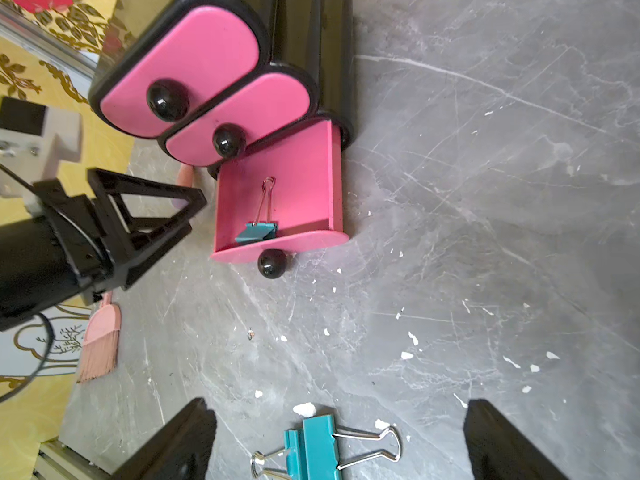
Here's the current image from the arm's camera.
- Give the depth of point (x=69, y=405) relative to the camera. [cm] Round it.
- 57 cm
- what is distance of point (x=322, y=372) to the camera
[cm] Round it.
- 28 cm
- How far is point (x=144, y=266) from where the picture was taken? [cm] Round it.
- 24 cm
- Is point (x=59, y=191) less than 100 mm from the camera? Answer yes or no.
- no
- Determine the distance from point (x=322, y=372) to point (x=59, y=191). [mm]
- 239 mm
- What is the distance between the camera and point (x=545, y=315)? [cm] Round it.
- 19 cm
